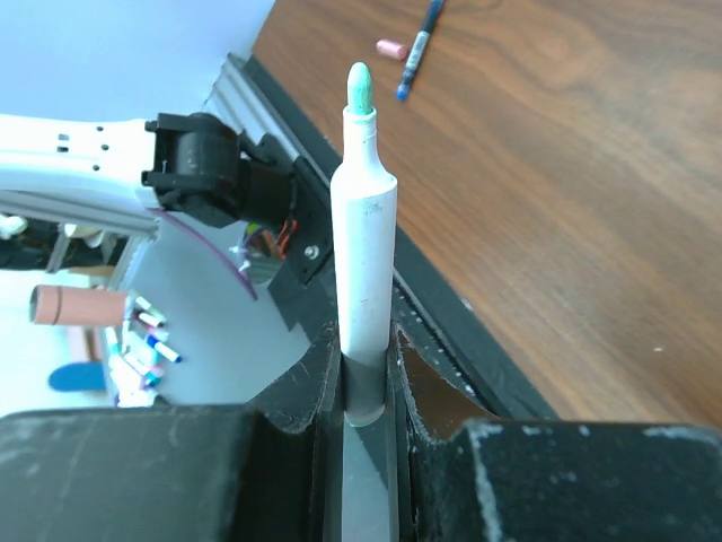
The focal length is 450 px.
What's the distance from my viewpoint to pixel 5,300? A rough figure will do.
2.38 m.
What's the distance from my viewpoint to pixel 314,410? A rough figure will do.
0.08 m.
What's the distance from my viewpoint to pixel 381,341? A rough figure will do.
0.11 m.
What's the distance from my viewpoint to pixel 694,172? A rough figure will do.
0.24 m.
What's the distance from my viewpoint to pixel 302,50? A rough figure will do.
0.52 m.
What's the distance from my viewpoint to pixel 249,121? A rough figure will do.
0.58 m.
